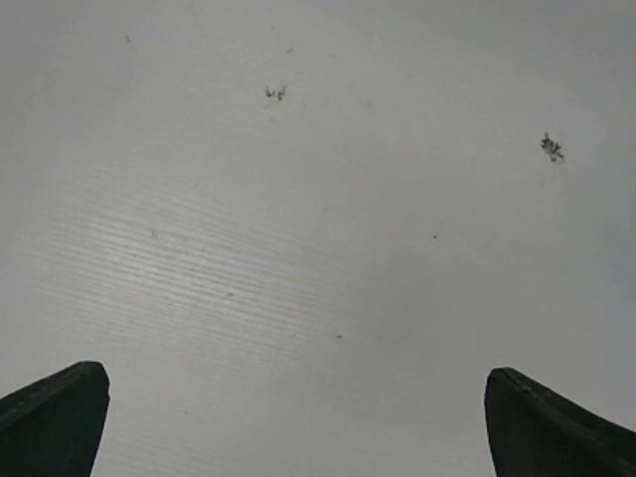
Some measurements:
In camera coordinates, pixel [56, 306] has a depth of 36 cm.
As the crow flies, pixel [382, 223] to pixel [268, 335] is 11 cm.
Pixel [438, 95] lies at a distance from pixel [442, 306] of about 16 cm.
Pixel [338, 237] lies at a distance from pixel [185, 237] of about 10 cm.
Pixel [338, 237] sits 40 cm from the camera.
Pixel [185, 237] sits 38 cm from the camera.
